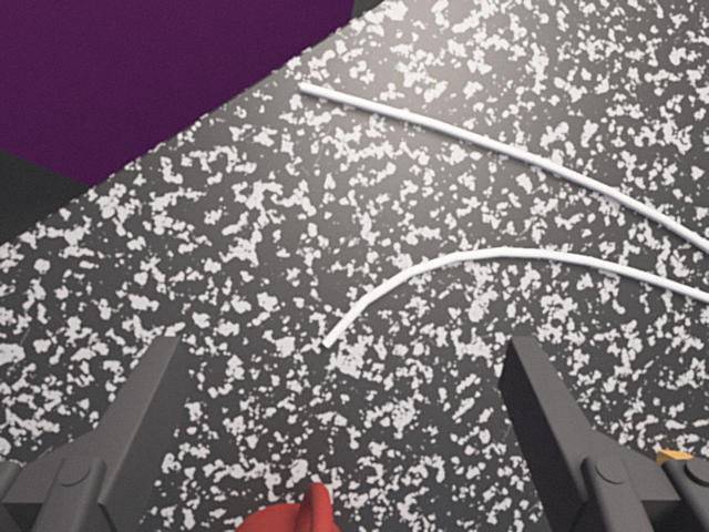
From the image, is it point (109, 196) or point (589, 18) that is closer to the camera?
point (109, 196)

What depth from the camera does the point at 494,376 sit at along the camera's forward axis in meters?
0.30

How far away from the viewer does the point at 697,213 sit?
1.038ft

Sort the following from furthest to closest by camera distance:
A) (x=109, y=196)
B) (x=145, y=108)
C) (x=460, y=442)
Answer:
(x=145, y=108)
(x=460, y=442)
(x=109, y=196)

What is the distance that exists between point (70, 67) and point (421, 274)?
65.8 cm

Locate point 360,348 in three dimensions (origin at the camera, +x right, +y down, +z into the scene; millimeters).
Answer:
(4, 51, 286)

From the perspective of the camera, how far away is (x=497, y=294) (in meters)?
0.30

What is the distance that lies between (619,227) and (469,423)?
0.17 meters

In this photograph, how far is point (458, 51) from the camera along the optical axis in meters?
0.30

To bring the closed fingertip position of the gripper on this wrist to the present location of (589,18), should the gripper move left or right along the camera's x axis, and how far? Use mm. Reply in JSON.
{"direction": "right", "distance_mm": 159}

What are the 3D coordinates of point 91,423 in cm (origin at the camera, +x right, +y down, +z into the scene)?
(-15.2, 9.1, 26.7)

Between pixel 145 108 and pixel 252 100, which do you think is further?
pixel 145 108

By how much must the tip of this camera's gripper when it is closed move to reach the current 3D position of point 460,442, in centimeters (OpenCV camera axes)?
(6.9, 8.9, 18.2)

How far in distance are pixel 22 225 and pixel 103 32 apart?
0.69 m

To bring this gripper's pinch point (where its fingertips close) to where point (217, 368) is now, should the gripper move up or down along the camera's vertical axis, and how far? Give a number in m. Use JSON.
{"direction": "down", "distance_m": 0.038}

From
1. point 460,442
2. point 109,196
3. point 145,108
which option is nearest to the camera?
point 109,196

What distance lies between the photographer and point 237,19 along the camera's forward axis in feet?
2.72

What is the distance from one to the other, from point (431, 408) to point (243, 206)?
0.563 ft

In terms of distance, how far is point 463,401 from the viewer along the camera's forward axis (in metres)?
0.29

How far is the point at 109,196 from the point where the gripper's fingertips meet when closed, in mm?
221

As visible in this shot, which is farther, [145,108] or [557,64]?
[145,108]

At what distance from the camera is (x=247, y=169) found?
279 millimetres

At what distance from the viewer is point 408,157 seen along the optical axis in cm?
29.1

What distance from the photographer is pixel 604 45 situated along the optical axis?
0.31m

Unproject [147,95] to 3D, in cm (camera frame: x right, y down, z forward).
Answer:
(-38.9, -32.0, 86.7)

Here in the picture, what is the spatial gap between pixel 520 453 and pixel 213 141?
10.86 inches

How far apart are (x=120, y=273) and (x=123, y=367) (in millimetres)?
55
